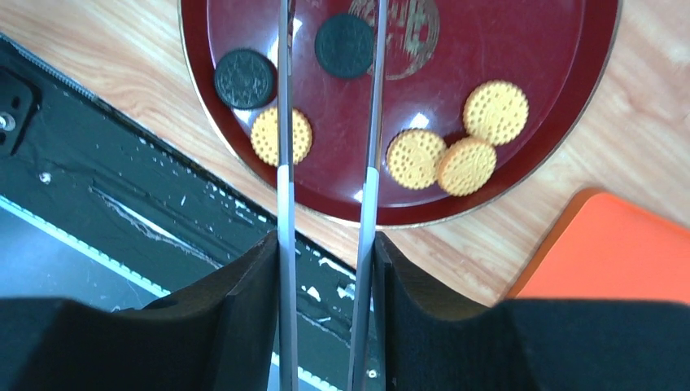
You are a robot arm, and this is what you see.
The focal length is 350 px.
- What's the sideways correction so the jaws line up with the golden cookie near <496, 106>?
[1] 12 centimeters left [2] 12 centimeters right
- 2
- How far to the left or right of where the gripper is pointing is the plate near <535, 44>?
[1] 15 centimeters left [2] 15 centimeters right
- 2
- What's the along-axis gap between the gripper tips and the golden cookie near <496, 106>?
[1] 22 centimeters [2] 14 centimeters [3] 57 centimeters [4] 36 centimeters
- 2
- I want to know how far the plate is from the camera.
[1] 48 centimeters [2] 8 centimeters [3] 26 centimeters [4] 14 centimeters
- 3
